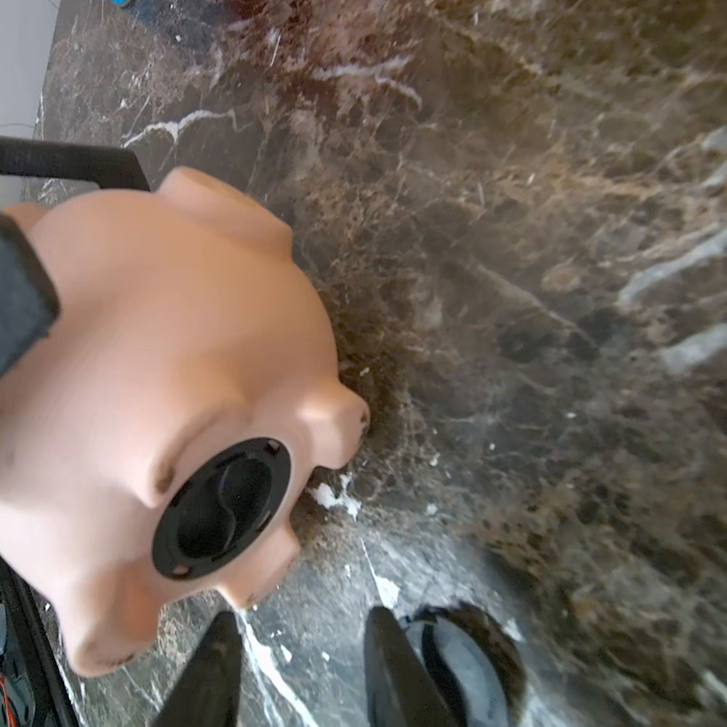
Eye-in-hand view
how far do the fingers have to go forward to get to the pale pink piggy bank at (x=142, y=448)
1.0 cm.
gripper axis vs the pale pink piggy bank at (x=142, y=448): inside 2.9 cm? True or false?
False.
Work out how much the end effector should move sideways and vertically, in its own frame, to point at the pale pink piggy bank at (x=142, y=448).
Left: 3.3 cm; up: 3.9 cm.
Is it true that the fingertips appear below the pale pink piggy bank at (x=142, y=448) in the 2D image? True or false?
True.
